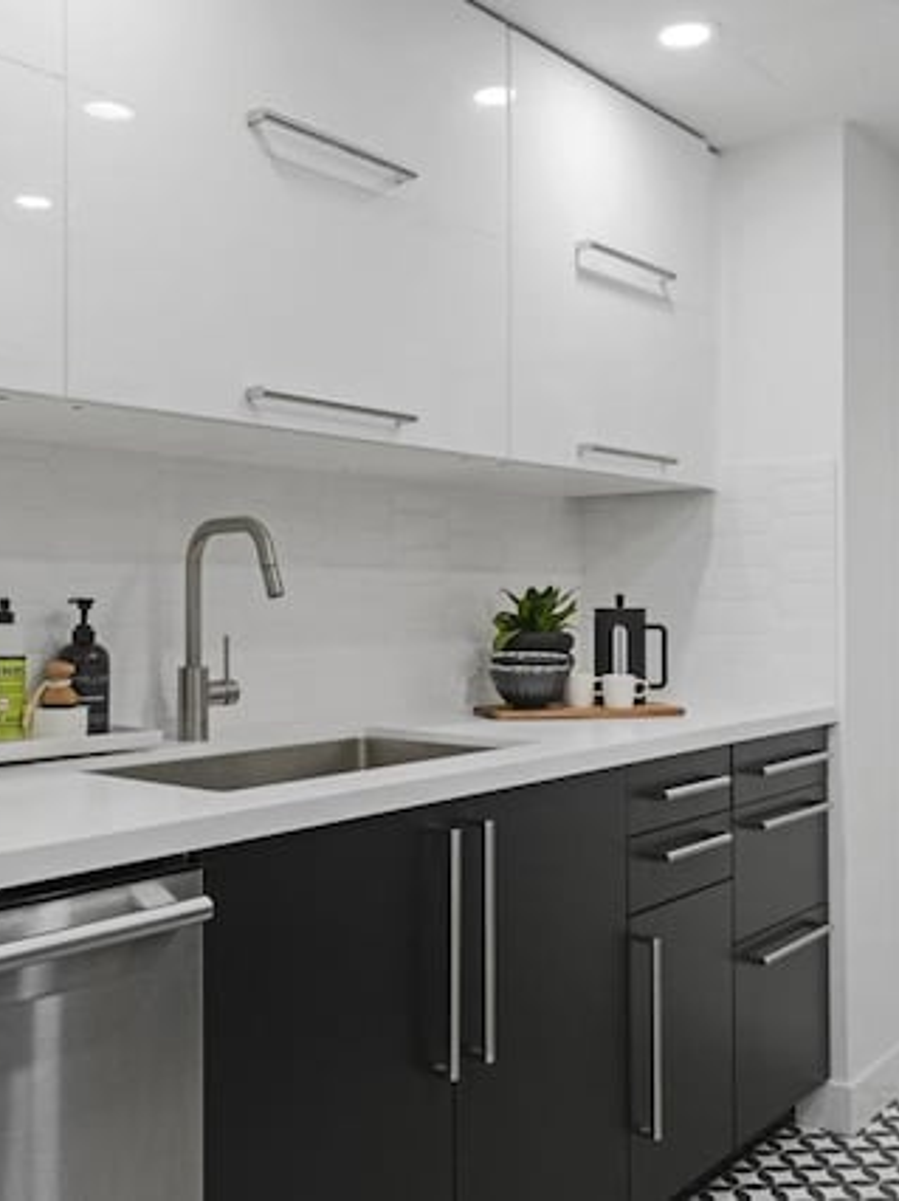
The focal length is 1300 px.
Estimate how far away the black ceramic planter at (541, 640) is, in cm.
291.6
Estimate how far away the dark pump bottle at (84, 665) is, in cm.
215.0
